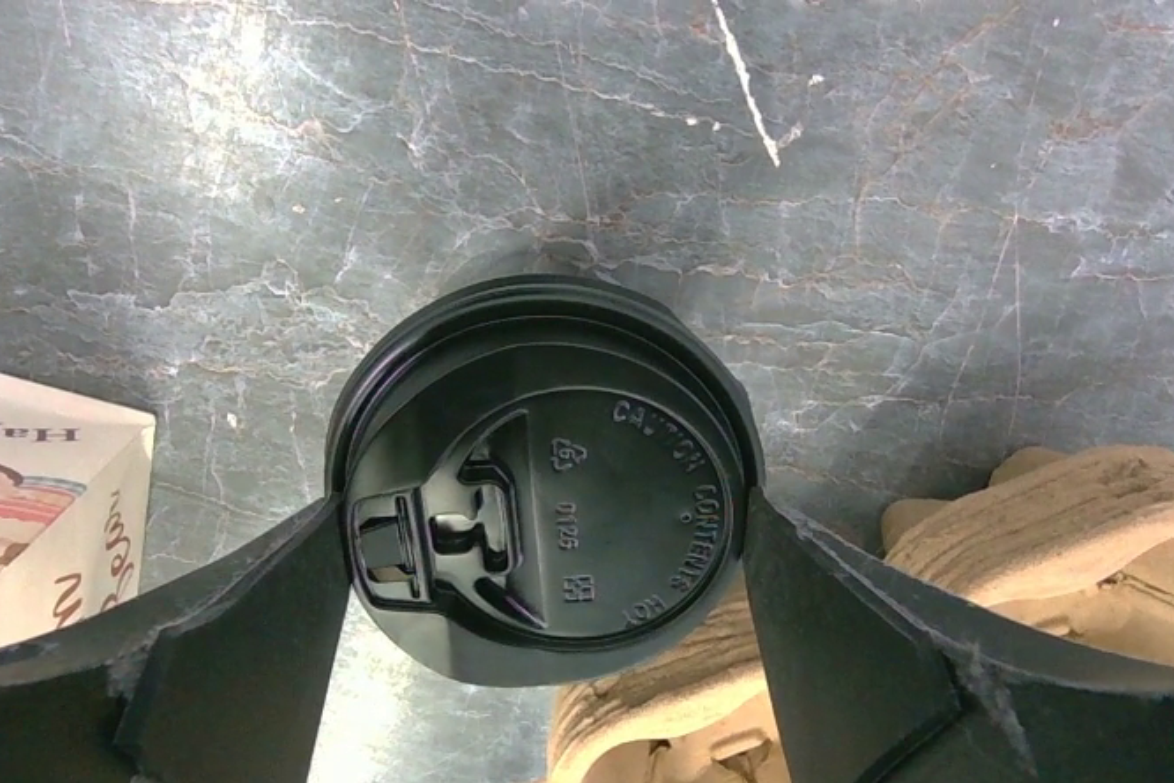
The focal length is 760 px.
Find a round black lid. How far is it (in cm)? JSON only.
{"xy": [545, 462], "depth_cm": 14.1}
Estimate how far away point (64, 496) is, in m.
0.202
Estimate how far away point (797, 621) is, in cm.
11.3
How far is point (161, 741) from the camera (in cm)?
7.4
